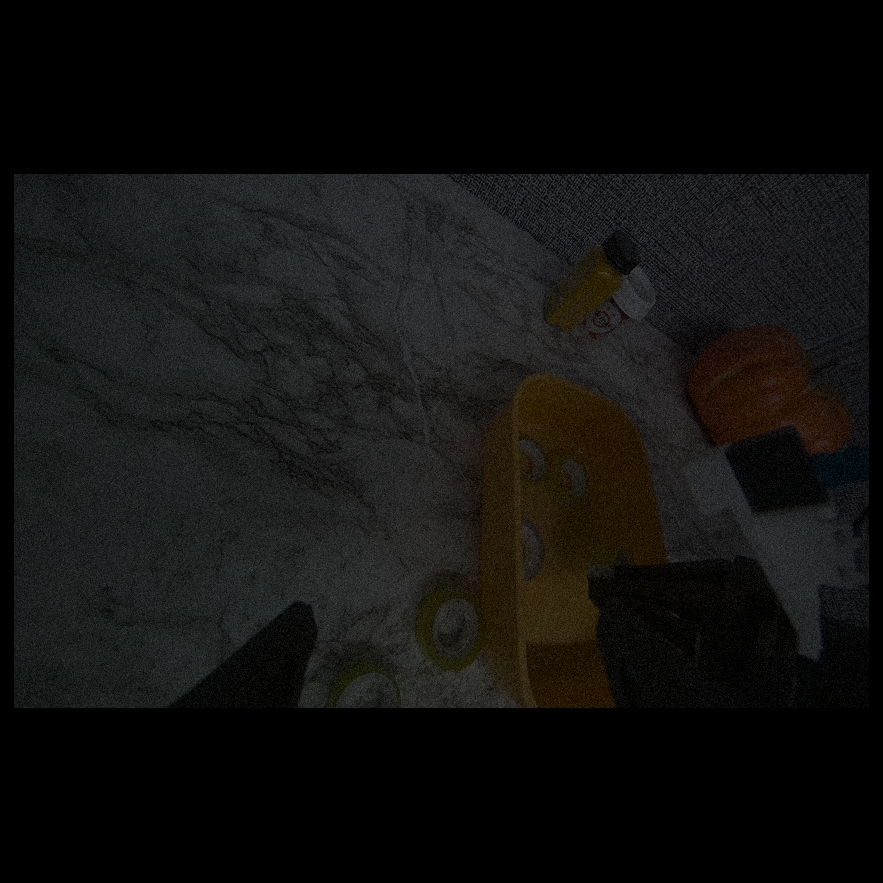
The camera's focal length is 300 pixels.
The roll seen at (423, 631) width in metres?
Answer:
The roll seen at (423, 631) has a width of 0.048 m.
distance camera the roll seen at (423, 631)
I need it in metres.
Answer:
Looking through the camera, the roll seen at (423, 631) is about 0.193 m away.
